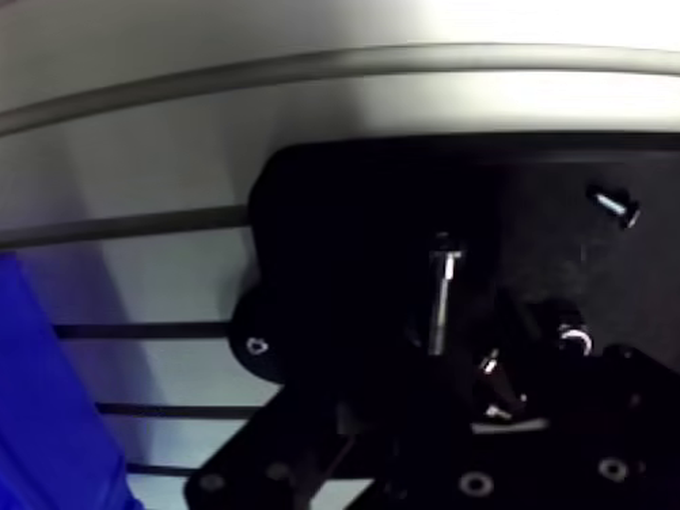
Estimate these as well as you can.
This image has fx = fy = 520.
What distance is there between the short dark bolt at pixel 614,204 and point 63,49? Report lengths in millimeters. Just the number.
200
Find the distance between point 653,61 and the camera. Report lengths in millimeters. Just the number.
148
Give a pixel on a long silver bolt, and its distance along the optical axis in millimeters.
441,292, 176 mm
Now find how far point 250,341 is from point 56,193. Report lengths in millimeters. Just the number.
98
